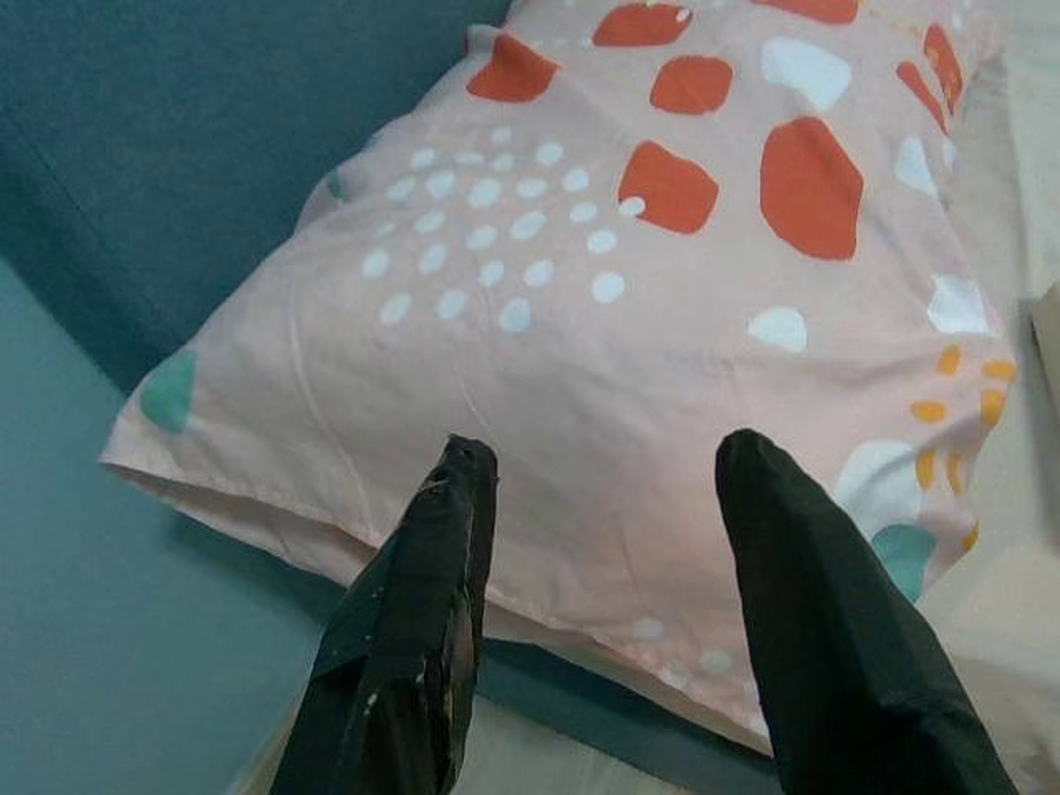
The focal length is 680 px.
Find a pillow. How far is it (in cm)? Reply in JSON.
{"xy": [661, 298], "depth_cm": 25.9}
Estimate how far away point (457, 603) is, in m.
0.07
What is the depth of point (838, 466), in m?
0.25
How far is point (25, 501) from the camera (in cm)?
39.2
